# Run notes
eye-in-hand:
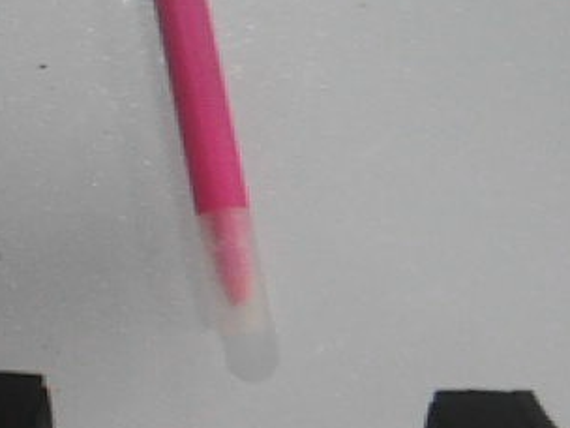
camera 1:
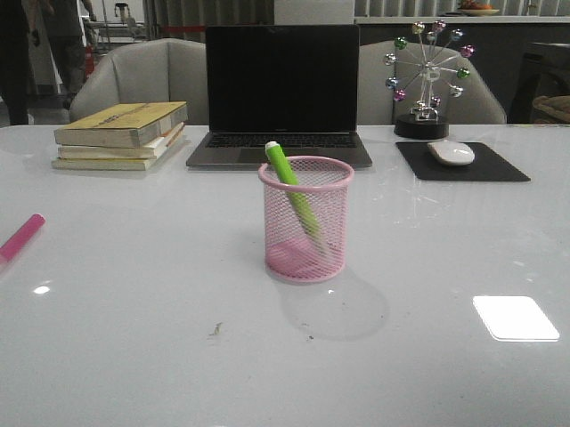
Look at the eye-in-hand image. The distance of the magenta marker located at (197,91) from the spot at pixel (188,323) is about 2.6 inches.
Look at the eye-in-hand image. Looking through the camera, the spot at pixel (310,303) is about 10.3 inches away.
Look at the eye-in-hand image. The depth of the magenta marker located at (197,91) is 10.1 inches.
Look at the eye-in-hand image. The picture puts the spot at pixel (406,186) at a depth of 10.5 inches.
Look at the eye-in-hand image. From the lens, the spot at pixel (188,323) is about 10.3 inches away.
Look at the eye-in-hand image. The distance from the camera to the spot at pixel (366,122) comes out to 10.6 inches.
